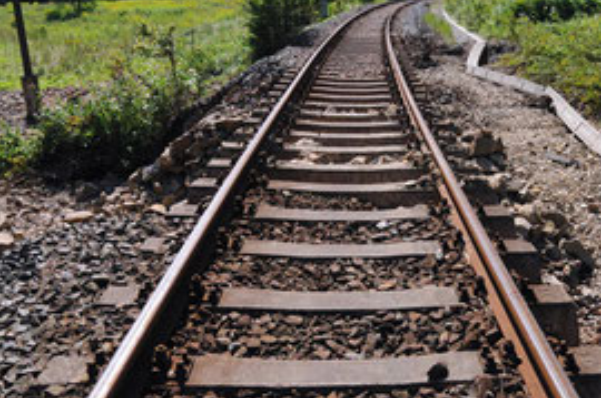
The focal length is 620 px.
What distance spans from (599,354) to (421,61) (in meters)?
11.4

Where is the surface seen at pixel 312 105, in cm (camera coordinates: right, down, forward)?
(18, -124, 814)

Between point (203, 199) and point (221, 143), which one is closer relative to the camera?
point (203, 199)

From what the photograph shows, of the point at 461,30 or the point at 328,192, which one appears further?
the point at 461,30

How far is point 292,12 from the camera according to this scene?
58.5 ft

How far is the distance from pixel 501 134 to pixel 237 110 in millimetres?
3372

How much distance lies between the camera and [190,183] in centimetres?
532

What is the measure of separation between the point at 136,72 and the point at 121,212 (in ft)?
18.5

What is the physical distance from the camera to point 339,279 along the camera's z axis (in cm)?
367

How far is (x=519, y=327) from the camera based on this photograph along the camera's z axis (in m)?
2.74

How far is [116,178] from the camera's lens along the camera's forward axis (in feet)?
27.0

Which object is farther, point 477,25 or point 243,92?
point 477,25

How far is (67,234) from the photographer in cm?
478

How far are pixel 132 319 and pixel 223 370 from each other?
2.33 ft

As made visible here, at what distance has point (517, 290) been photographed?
9.81 feet

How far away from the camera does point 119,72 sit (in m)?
10.2

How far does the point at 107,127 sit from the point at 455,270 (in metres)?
6.08

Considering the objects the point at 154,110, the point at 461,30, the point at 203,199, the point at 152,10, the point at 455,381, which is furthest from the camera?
the point at 152,10

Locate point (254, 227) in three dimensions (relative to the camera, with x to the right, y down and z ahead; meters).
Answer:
(-0.30, 0.19, 4.38)

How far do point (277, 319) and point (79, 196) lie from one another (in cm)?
514

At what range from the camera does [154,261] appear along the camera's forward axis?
13.0ft

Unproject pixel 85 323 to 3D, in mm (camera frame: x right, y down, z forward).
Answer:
(-1090, 630, 3460)

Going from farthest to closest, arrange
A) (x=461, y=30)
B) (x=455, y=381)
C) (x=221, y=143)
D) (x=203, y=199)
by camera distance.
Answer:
(x=461, y=30) → (x=221, y=143) → (x=203, y=199) → (x=455, y=381)
